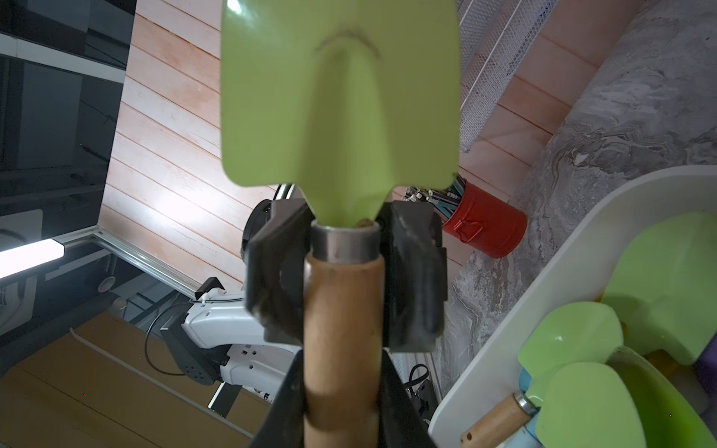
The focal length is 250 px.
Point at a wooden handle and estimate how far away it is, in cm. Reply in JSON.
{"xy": [342, 350], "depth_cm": 6.6}
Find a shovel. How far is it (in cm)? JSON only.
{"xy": [342, 77], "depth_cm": 5.6}
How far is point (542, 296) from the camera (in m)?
0.244
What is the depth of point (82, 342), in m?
2.020
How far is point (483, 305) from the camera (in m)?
0.415
